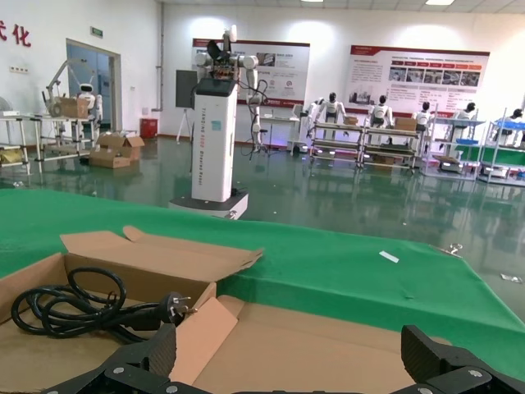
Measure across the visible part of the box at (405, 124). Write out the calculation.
Physical size ≈ 34.8 cm
Edge pixels: (395, 123), (415, 125)
Apparent size = sqrt((415 - 395)^2 + (125 - 123)^2) = 20 px
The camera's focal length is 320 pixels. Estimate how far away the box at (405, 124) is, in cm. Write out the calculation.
Depth = focal length * physical size / apparent size = 320 * 34.8 / 20 = 556.8 cm
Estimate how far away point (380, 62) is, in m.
6.05
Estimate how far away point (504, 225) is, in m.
3.51
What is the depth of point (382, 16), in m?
5.90
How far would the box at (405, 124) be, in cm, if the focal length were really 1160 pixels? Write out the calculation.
Depth = focal length * physical size / apparent size = 1160 * 34.8 / 20 = 2018.4 cm
